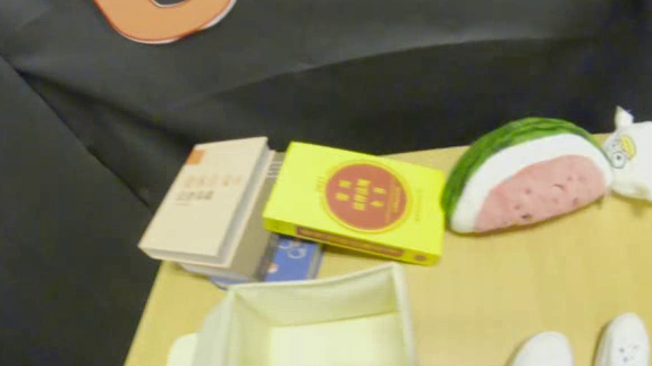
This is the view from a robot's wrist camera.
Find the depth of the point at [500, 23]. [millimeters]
582

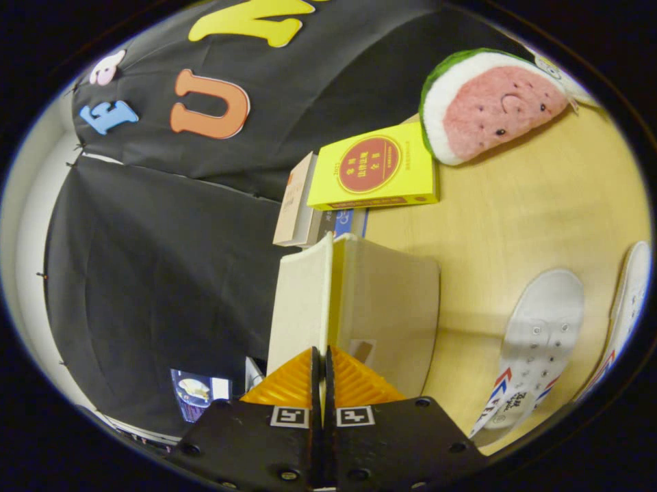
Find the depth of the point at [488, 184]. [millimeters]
235

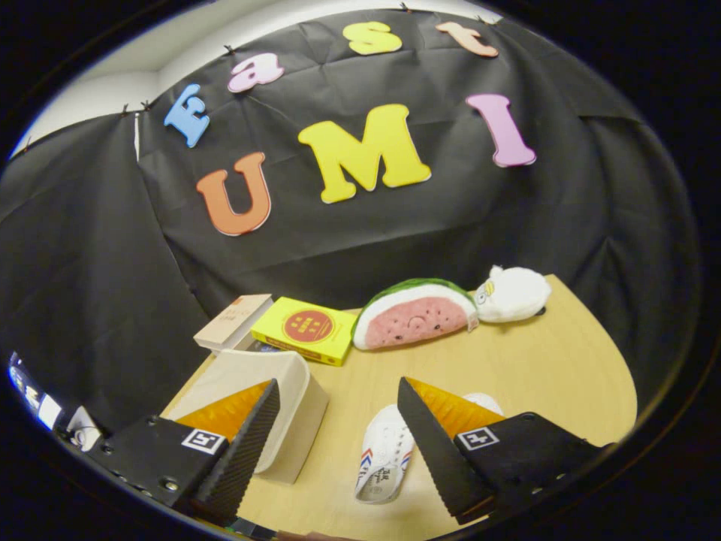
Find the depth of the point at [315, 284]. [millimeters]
839

